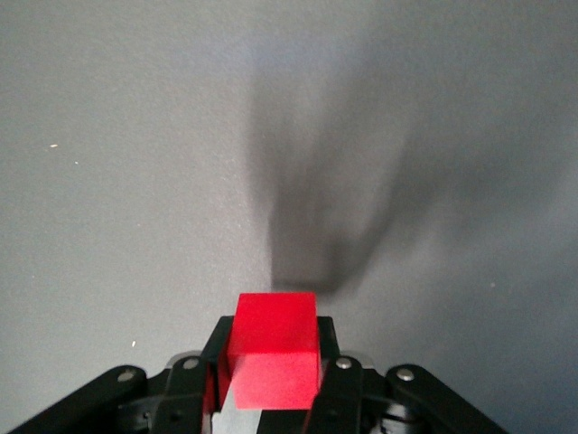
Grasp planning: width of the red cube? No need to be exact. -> Somewhere near 35 mm.
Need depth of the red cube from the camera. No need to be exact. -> Estimated at 130 mm.
